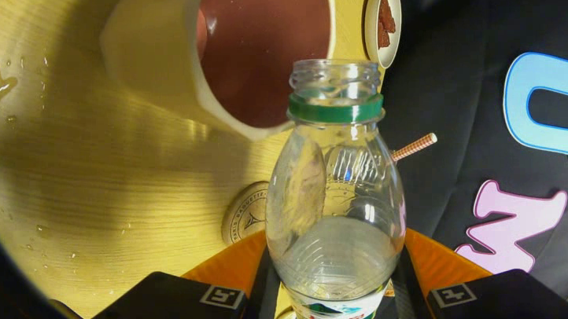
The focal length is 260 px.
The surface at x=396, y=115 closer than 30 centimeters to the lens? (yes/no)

no

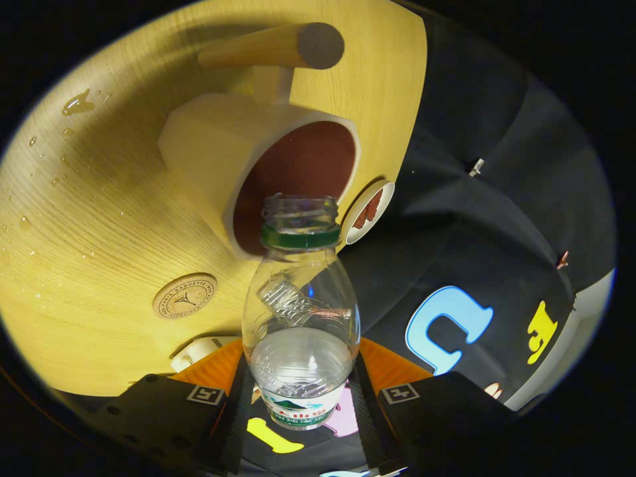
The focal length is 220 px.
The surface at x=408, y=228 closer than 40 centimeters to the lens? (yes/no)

no

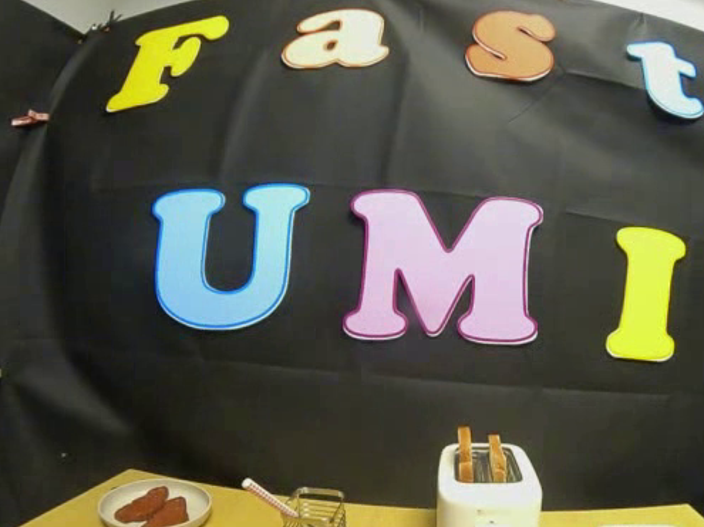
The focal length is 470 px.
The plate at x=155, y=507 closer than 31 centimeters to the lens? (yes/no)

no

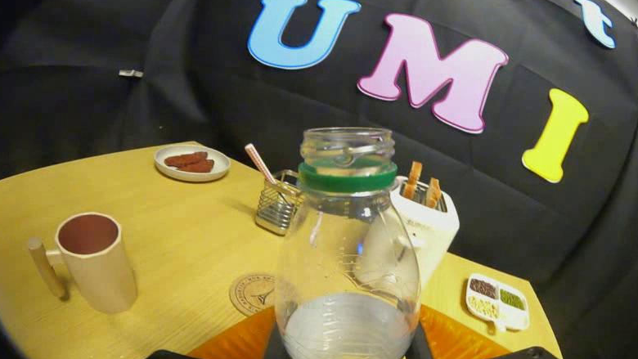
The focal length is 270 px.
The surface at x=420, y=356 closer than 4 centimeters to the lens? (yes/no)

no

